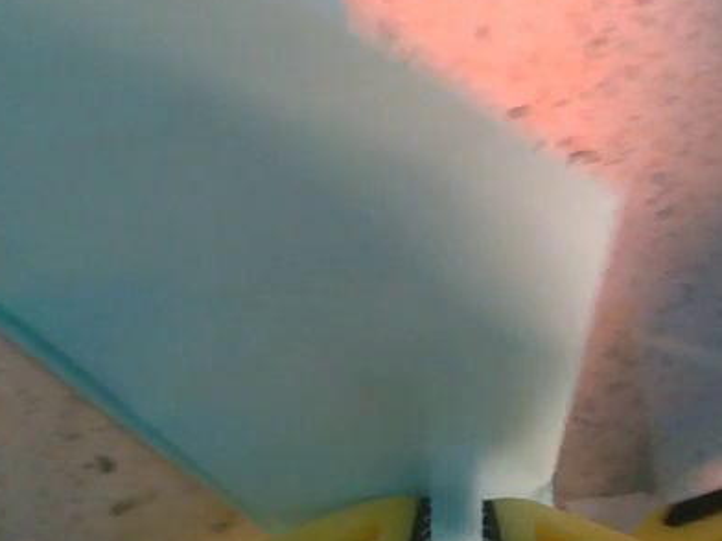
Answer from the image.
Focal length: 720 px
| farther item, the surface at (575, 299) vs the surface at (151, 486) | The surface at (575, 299). |
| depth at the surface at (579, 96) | 11.6 cm. |
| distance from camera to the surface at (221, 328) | 8.6 cm. |
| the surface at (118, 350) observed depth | 8.0 cm. |
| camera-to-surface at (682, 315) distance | 14.9 cm. |
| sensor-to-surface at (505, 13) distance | 10.4 cm. |
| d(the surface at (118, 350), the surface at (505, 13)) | 7.0 cm. |
